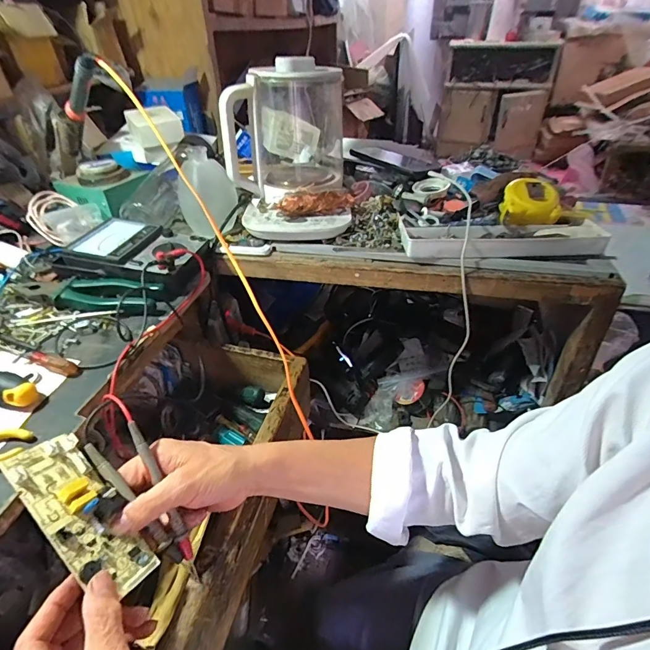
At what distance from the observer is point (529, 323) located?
78.3cm

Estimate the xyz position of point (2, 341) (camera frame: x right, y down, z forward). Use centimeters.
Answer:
(-37.1, 1.9, 46.4)

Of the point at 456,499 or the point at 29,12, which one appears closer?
the point at 456,499

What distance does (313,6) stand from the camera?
144.9cm

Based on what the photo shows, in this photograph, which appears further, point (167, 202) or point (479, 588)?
point (167, 202)

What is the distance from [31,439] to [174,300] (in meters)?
0.231

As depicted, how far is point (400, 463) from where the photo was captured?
1.331 ft

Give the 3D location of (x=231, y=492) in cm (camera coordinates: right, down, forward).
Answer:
(-8.7, 15.5, 37.3)

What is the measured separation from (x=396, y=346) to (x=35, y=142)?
2.544 ft

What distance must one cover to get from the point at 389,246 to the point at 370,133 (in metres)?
1.493

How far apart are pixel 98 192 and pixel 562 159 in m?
2.312

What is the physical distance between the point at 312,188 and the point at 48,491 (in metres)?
0.496

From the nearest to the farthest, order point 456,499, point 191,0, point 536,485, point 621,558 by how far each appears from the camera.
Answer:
point 621,558, point 536,485, point 456,499, point 191,0

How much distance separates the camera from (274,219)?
60.6cm

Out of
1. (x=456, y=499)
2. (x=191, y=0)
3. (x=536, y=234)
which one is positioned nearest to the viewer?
(x=456, y=499)

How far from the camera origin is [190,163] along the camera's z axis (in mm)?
600

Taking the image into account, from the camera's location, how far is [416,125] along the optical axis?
7.820 feet

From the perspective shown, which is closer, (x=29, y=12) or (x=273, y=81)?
(x=273, y=81)

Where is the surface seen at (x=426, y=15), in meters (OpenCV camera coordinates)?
(0.572, -1.752, 2.283)

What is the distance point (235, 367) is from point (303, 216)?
0.822ft

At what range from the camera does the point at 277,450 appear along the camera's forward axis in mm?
398

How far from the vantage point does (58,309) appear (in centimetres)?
51.1

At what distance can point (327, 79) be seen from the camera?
556mm
